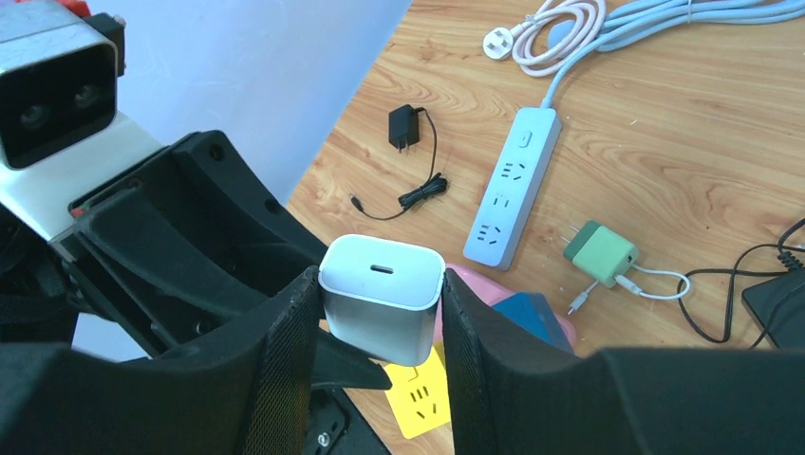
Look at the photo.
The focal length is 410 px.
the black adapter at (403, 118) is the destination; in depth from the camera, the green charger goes farther
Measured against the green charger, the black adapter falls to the left in the image.
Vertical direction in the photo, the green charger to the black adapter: up.
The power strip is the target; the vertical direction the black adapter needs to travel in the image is down.
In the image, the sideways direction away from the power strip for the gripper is left.
